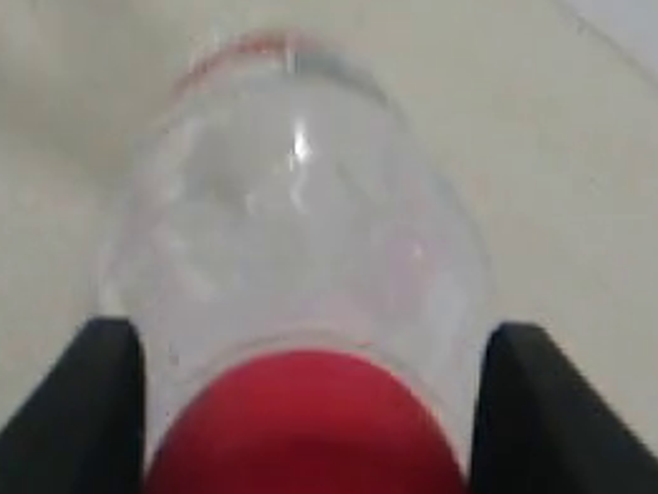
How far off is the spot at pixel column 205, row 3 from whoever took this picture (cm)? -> The spot at pixel column 205, row 3 sits about 34.9 centimeters away.
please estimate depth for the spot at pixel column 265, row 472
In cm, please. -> Close to 10.7 centimeters.
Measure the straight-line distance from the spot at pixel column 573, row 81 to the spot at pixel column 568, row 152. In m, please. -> I'd say 0.026 meters.
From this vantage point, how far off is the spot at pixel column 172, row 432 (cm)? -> Estimated at 11.1 centimeters.
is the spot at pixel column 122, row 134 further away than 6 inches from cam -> yes
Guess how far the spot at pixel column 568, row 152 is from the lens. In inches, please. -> 15.2 inches or so.
